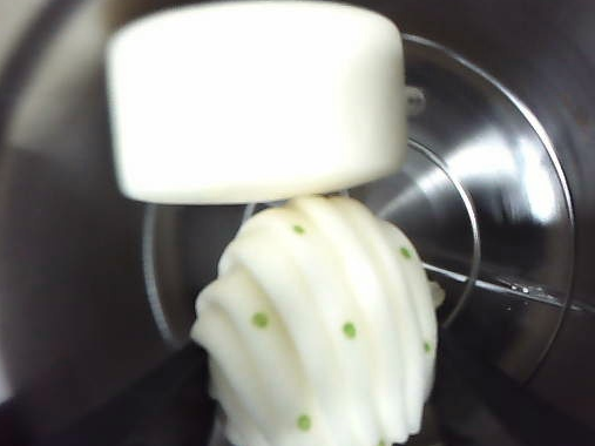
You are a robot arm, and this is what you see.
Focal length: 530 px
Operator: I'd like the distance from the camera to the spot at pixel (150, 82).
a: 2.4 in b: 3.8 in
Robot: b
Operator: Give the depth of the spot at pixel (340, 86) relative to the camera.
a: 11.4 in b: 5.5 in c: 7.9 in d: 3.8 in
Robot: d
Operator: Please report the distance between the lens and the smooth bun at (256, 95).
a: 1.8 in b: 3.7 in
Robot: b
Operator: Is the ribbed bun at (324, 347) more than 2.4 in from where the picture was taken?
a: No b: Yes
Robot: b
